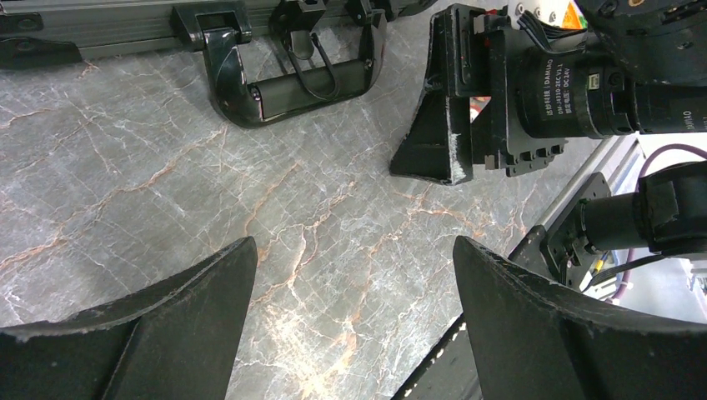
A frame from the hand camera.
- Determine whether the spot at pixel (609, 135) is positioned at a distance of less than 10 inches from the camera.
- yes
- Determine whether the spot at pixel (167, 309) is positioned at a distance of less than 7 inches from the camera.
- yes
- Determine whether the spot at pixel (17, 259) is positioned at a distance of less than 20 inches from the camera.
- yes
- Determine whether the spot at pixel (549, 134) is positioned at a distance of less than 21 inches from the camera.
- yes
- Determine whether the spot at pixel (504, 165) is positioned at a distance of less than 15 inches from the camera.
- yes
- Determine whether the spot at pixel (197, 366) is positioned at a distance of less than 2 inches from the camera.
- no
